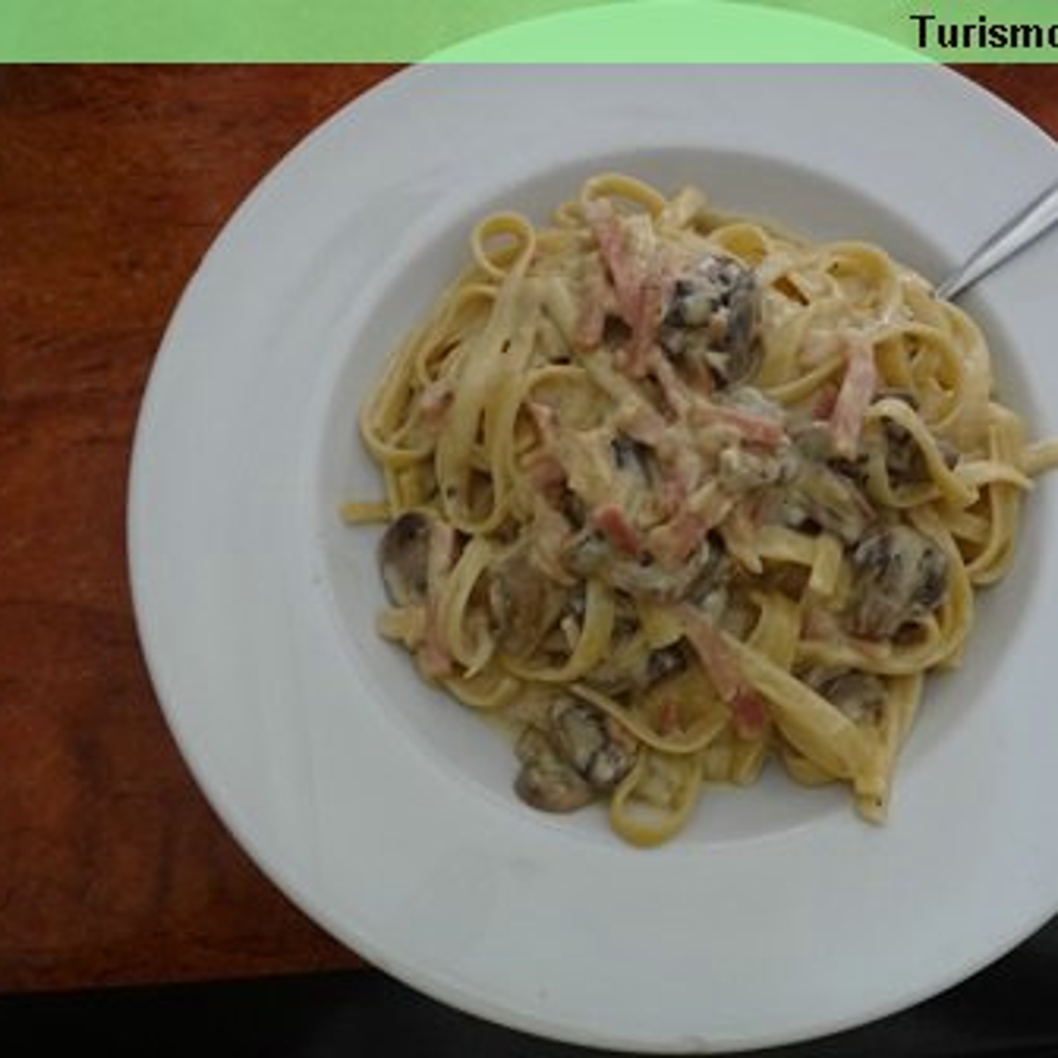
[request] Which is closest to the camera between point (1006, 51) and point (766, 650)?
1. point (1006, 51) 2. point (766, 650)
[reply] 2
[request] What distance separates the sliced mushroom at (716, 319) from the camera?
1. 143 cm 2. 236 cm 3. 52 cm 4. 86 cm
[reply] 3
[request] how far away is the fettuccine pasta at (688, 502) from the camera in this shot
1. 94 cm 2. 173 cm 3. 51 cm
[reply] 3
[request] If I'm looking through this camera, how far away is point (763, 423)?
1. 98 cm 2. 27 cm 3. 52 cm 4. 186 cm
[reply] 3
